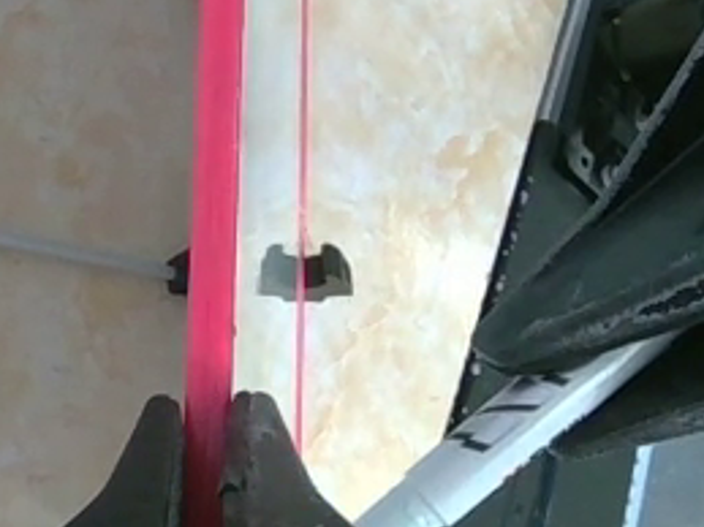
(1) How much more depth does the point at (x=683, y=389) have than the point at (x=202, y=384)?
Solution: 1.0 inches
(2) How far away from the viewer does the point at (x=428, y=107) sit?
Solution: 22.4 inches
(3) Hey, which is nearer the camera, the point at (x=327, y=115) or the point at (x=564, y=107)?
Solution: the point at (x=327, y=115)
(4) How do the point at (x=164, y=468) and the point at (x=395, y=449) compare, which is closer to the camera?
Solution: the point at (x=164, y=468)
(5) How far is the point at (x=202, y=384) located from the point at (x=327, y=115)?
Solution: 15.4 inches
